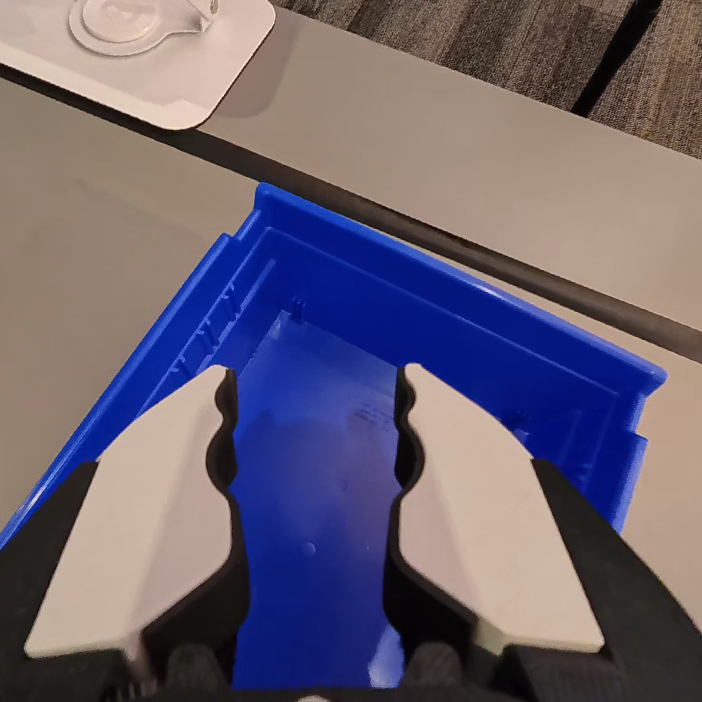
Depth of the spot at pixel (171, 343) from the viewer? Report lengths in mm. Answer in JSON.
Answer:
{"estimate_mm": 219}
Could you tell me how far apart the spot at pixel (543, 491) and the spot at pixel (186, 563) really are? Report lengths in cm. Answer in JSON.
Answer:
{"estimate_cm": 6.3}
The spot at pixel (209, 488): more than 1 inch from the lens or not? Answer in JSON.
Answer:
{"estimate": true}
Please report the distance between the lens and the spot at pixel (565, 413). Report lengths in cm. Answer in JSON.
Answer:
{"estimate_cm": 27.4}
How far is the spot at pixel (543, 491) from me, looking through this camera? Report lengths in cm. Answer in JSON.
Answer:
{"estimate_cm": 8.6}
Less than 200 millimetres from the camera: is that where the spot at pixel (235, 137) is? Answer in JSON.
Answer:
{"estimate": false}
